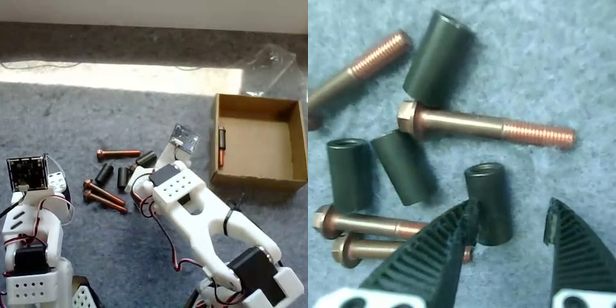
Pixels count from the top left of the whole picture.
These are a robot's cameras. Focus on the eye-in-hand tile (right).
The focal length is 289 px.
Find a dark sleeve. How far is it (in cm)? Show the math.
Pixel: (489, 204)
Edges: (483, 163), (498, 244)
Span in pixels = √((498 − 483)² + (244 − 163)²) = 82 px
True span ≈ 3.7 cm
Depth = focal length × true span / span in pixels = 289 × 3.7 / 82 = 13.0 cm
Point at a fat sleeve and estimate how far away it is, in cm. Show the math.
Pixel: (438, 58)
Edges: (420, 101), (456, 20)
Span in pixels = √((456 − 420)² + (101 − 20)²) = 89 px
True span ≈ 3.4 cm
Depth = focal length × true span / span in pixels = 289 × 3.4 / 89 = 11.0 cm
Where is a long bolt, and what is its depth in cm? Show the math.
Pixel: (486, 126)
Edges: (398, 117), (572, 145)
Span in pixels = √((572 − 398)² + (145 − 117)²) = 176 px
True span ≈ 7.4 cm
Depth = focal length × true span / span in pixels = 289 × 7.4 / 176 = 12.2 cm
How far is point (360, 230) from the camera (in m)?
0.15
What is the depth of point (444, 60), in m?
0.11
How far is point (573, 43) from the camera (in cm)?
11.2
